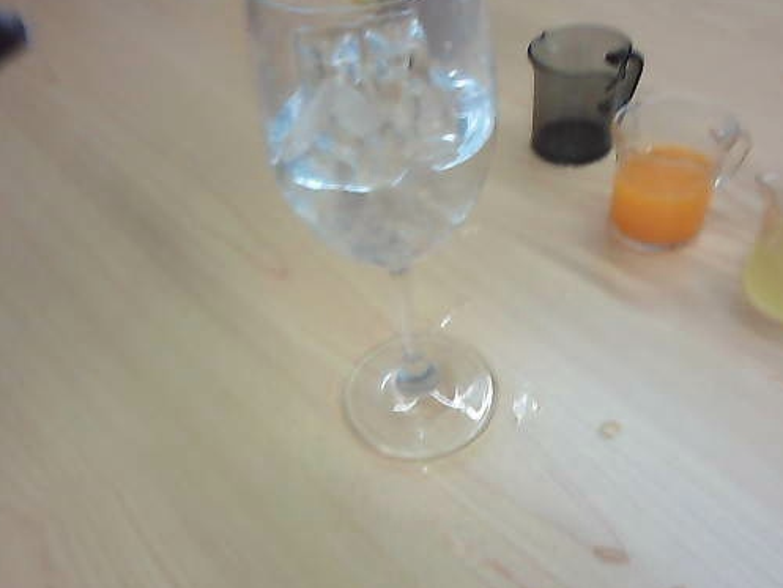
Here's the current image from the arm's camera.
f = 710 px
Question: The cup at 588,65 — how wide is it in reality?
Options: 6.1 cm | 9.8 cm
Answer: 6.1 cm

